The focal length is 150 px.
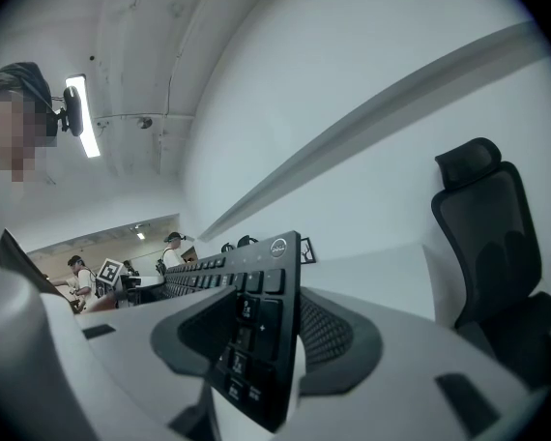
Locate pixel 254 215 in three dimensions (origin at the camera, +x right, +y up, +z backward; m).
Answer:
(-0.213, 0.054, -1.483)

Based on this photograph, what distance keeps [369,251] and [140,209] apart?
11.966ft

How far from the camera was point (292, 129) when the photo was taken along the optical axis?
0.780 meters

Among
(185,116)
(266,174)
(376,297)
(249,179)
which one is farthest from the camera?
(185,116)

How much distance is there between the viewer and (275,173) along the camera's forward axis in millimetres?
1023

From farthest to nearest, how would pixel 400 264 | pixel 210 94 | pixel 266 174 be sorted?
pixel 210 94 → pixel 266 174 → pixel 400 264

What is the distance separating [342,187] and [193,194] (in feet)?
7.824

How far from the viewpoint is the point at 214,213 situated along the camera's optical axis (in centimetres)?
184.5

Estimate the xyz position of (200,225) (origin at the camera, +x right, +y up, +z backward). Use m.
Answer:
(-1.315, -0.098, -2.405)

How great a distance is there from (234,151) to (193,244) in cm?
278.4

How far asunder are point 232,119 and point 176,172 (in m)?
2.677

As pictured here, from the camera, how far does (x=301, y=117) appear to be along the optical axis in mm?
719

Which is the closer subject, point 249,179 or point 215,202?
point 249,179

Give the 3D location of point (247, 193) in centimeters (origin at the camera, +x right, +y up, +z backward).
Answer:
(-24.3, 23.4, -126.1)

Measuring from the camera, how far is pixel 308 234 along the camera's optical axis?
106.8 centimetres

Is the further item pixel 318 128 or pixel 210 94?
pixel 210 94

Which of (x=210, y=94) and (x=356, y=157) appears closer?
(x=356, y=157)

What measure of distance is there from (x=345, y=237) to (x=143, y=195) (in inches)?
141.06

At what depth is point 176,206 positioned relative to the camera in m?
2.837

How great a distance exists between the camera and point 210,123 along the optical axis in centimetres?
146.5

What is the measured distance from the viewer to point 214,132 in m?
1.435

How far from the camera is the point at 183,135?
2086 mm

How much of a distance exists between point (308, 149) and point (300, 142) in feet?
0.250
